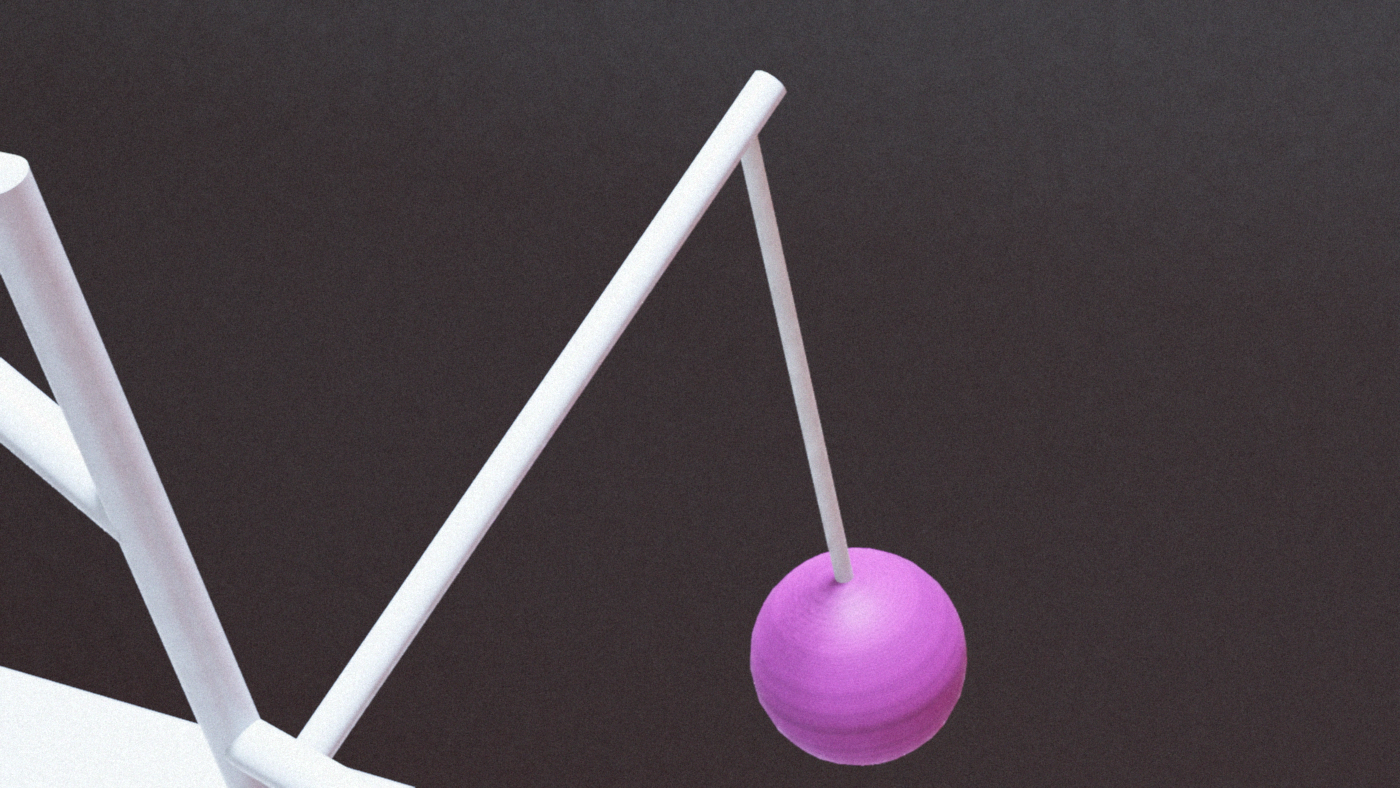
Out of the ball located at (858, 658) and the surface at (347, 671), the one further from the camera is the ball located at (858, 658).
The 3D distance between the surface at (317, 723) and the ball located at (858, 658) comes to 5.2 inches.
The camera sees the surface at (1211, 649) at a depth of 42.5 inches.
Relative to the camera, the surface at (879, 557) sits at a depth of 23.0 inches.
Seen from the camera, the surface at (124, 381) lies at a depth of 51.3 inches.
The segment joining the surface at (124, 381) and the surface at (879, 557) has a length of 30.5 inches.
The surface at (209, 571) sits 54.2 inches from the camera.
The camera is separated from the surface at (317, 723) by 18.8 inches.
